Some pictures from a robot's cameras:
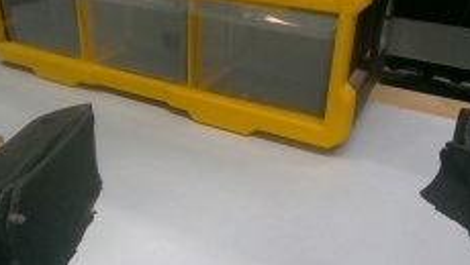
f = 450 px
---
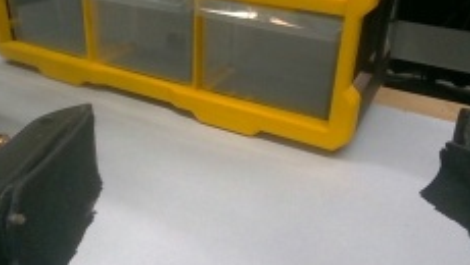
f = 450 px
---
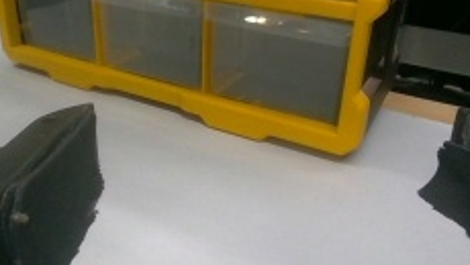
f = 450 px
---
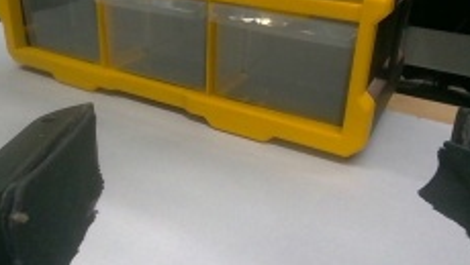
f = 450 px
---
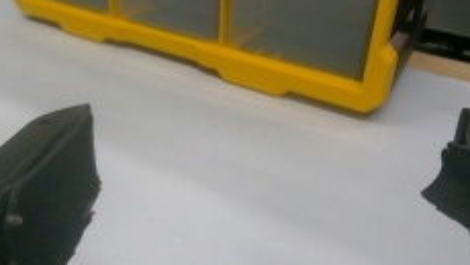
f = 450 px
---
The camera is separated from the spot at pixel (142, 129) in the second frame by 37 centimeters.
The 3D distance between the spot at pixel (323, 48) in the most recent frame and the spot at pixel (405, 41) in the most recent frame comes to 6 centimeters.
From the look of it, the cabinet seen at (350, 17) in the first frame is 29 centimeters from the camera.
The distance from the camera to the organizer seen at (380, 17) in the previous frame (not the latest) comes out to 28 centimeters.
